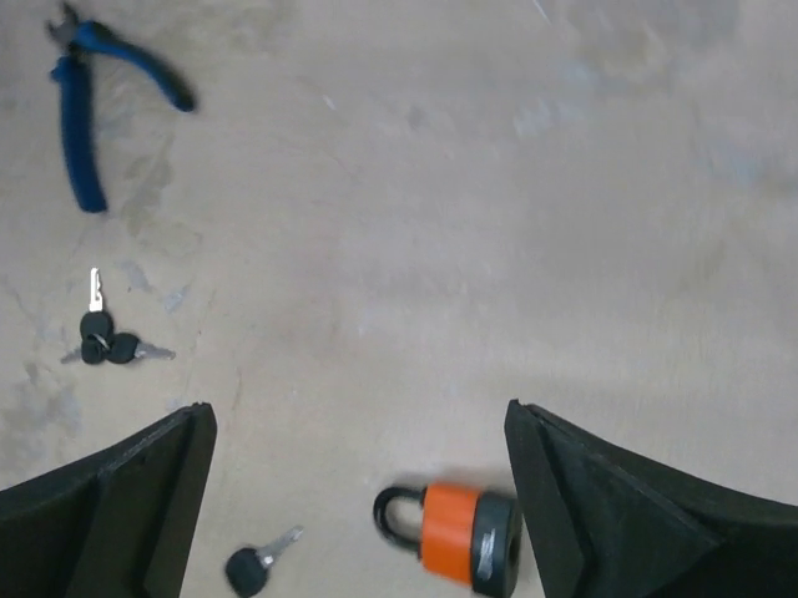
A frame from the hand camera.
> Left or right of the gripper: the orange padlock?
Right
> The gripper tips — how far from the key seen at (127, 349)?
10.5 inches
